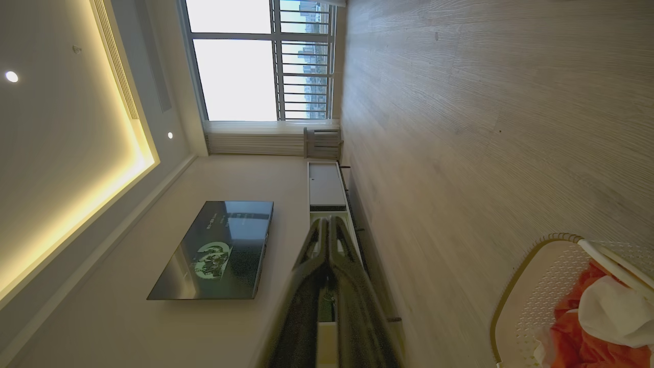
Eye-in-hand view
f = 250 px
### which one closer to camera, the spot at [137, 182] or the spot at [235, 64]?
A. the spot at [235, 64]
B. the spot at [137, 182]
B

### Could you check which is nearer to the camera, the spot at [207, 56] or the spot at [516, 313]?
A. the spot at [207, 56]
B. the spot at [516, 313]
B

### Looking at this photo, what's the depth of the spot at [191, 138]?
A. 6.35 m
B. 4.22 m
B

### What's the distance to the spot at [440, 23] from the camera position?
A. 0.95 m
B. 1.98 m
A

